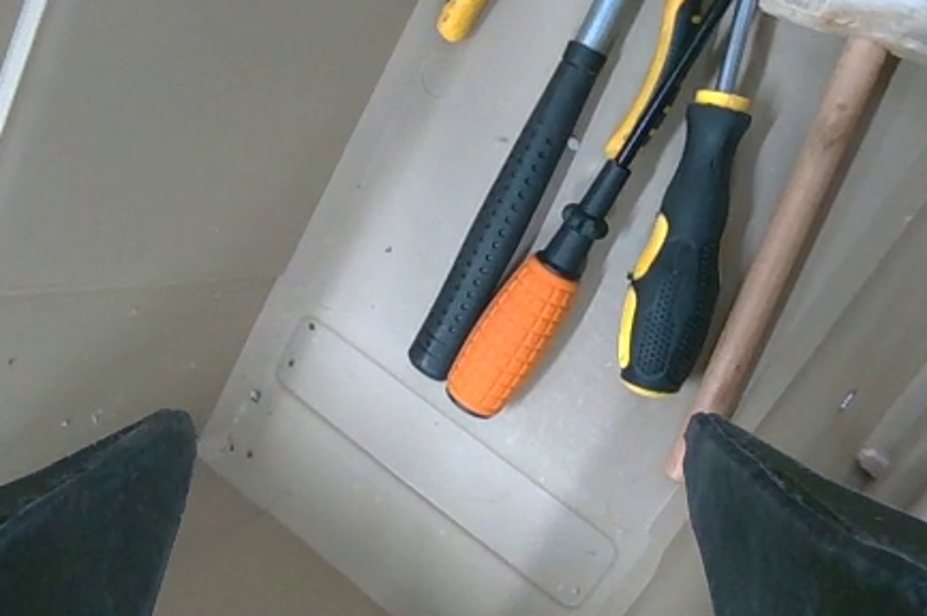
Prompt: If the camera's axes are x forward, y left, z up, what are the coordinates of the orange handle relative to the camera, in inches?
Response: (11.8, -0.6, -0.1)

